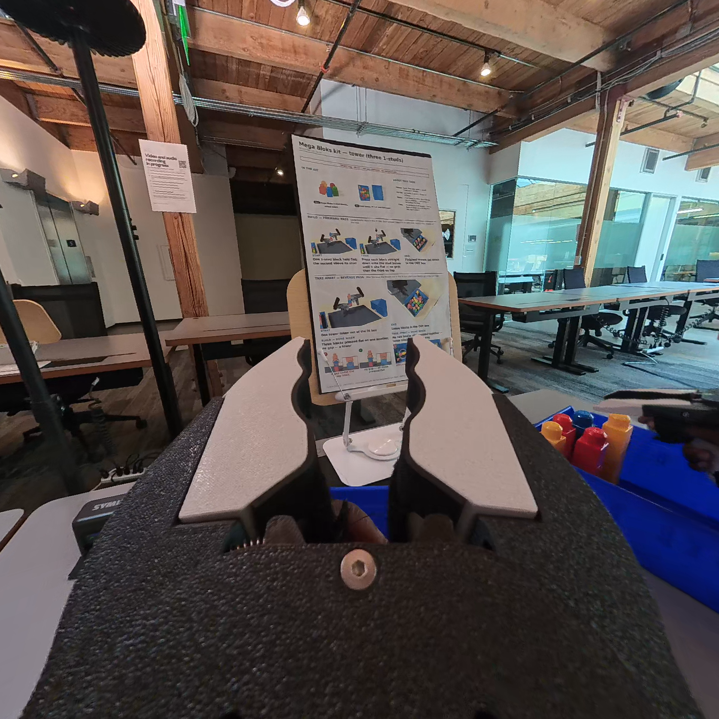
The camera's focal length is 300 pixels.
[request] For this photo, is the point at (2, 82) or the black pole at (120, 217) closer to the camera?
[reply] The black pole at (120, 217)
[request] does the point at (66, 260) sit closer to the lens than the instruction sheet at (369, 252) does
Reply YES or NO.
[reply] NO
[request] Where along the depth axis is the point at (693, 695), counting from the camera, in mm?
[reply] About 270 millimeters
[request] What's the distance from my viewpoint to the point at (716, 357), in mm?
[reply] About 3359 millimeters
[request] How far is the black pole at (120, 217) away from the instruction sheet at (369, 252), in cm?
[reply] About 118.0 centimeters
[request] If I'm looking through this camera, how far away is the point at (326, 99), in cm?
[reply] About 403.8 centimeters
